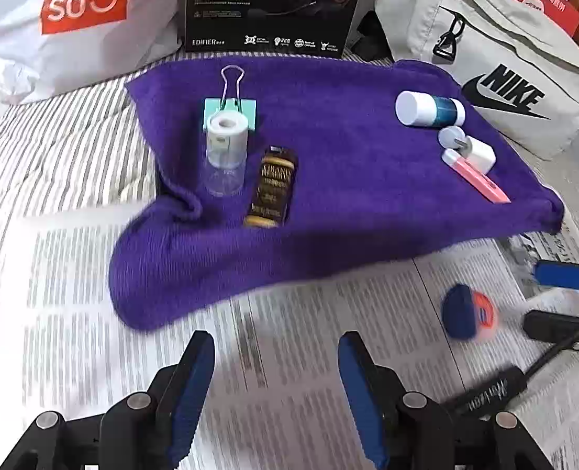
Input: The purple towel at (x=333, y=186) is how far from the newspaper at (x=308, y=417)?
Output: roughly 152 mm
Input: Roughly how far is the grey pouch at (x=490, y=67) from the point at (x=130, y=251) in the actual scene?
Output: roughly 429 mm
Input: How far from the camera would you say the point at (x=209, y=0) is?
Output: roughly 289 mm
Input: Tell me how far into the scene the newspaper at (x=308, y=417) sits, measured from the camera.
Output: roughly 136 mm
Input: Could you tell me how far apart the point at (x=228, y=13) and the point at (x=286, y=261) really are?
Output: roughly 319 mm
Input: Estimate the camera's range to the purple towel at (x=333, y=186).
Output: roughly 226 mm
